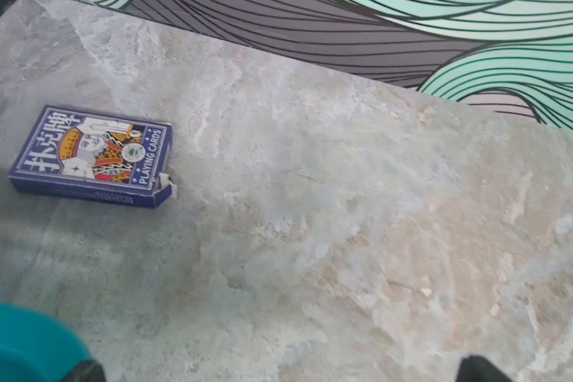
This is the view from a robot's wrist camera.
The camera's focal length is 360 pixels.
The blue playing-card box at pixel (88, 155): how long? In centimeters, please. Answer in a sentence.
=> Tip to tip, the blue playing-card box at pixel (88, 155) measures about 9 centimeters.
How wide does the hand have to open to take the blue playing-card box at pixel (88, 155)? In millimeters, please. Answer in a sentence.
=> In reality, the blue playing-card box at pixel (88, 155) is 61 millimeters wide.
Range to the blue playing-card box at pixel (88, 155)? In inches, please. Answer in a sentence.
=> The range from the camera to the blue playing-card box at pixel (88, 155) is 9 inches.
